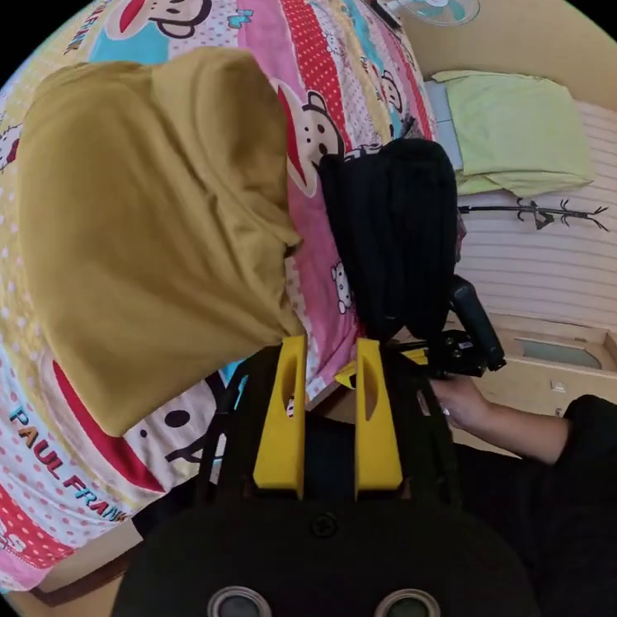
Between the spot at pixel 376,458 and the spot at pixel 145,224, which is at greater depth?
The spot at pixel 145,224
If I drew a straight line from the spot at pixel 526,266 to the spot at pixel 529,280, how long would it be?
0.137 m
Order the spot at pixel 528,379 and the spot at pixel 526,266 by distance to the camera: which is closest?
The spot at pixel 528,379
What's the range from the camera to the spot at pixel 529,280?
1.502 m
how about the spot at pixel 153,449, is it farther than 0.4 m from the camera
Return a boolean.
False
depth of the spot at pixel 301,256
0.289 m
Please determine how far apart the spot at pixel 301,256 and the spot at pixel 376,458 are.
0.256 m
